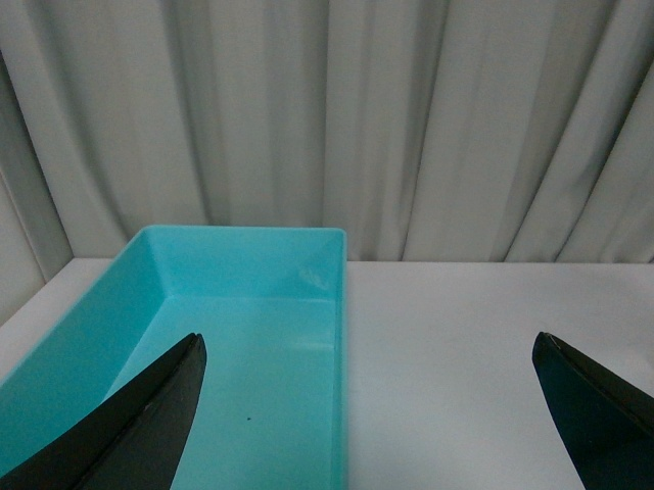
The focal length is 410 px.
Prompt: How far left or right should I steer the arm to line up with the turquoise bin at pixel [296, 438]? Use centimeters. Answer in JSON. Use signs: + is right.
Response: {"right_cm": -3.5}

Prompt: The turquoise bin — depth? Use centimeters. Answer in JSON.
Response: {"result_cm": 35.9}

